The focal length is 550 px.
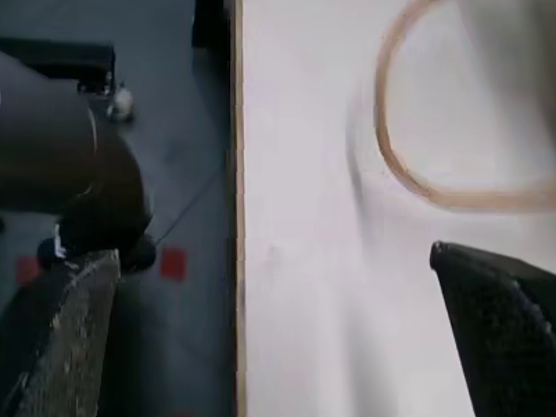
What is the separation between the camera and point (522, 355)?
0.08 metres

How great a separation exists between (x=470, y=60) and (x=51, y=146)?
256 mm

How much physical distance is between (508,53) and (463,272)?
6.42 inches

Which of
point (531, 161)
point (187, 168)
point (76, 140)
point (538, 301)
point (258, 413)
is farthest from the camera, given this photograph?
point (187, 168)

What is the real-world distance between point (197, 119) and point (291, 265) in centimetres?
89.5

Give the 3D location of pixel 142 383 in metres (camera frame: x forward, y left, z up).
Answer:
(0.844, 0.215, -0.277)

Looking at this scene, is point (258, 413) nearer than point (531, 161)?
Yes

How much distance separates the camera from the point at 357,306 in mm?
175

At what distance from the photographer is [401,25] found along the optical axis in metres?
0.22

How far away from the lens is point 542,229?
19.8 centimetres

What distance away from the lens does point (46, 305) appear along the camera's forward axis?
0.07 m

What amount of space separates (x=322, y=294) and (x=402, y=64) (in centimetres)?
9.7

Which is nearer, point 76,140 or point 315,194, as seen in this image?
point 315,194

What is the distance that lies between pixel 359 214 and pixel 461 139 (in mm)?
51

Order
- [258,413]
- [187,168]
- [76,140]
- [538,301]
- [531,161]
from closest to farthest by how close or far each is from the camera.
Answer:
[538,301]
[258,413]
[531,161]
[76,140]
[187,168]

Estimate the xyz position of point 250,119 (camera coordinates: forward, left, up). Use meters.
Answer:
(0.190, 0.010, 0.031)

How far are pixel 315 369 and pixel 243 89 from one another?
98 millimetres

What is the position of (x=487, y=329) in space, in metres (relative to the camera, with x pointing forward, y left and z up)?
(0.087, -0.032, -0.018)

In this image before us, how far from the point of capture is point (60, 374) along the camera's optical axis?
7.0 cm

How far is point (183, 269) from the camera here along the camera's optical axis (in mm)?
927

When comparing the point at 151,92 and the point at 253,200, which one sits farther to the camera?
the point at 151,92

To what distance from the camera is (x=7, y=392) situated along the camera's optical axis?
58 millimetres

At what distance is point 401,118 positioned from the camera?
204 mm
